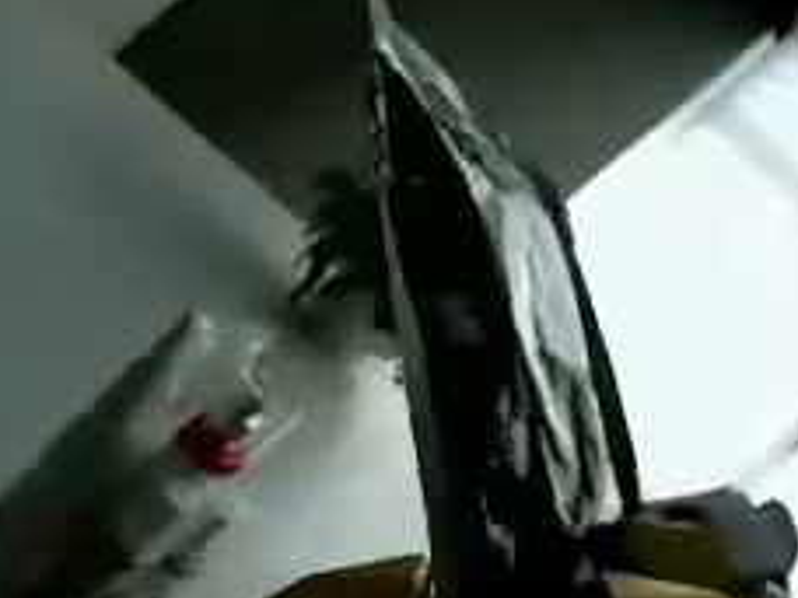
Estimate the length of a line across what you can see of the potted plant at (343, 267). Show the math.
Real span ≈ 28.7 cm
Edges: (343, 169), (343, 351)
Span in the image = 351 - 169 = 182 px
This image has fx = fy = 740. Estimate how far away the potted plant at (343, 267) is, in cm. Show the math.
Depth = focal length × real span / span in the image = 740 × 28.7 / 182 = 116.7 cm
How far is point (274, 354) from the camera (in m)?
0.899
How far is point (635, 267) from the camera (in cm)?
271.4
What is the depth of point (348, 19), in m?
3.246
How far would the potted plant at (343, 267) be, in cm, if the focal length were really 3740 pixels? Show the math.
Depth = focal length × real span / span in the image = 3740 × 28.7 / 182 = 589.8 cm
